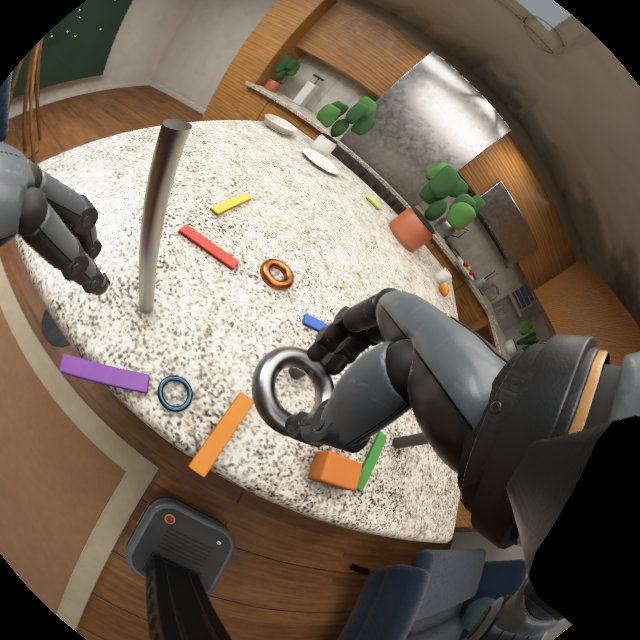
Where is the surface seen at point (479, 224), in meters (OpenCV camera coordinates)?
(2.008, -1.202, 2.371)

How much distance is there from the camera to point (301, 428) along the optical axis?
0.410 ft

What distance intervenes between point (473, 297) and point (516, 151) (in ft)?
6.10

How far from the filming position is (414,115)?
151.5cm

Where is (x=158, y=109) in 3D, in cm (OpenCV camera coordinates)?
(-242.6, -316.2, 197.1)

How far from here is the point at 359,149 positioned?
1.93 meters

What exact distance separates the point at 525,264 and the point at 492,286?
0.67 metres

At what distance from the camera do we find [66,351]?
741 millimetres

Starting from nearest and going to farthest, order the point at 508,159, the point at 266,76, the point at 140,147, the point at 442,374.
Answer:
1. the point at 442,374
2. the point at 140,147
3. the point at 508,159
4. the point at 266,76

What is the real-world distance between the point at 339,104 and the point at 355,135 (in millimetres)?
971

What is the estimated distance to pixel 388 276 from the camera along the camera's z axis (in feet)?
3.12

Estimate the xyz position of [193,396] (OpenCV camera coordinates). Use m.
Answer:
(-0.205, 0.124, 0.336)

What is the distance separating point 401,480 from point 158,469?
110.3cm

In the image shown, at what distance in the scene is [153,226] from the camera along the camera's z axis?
0.20m

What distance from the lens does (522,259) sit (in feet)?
7.03

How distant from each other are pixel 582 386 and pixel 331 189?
48.16 inches

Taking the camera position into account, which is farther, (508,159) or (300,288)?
(508,159)

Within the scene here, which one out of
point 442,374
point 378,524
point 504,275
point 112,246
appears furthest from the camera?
point 504,275

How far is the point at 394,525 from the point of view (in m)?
0.42

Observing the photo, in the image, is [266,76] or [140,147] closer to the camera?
[140,147]

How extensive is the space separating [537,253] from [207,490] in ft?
12.61

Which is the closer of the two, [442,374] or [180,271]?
[442,374]

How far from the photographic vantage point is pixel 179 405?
12.21 inches
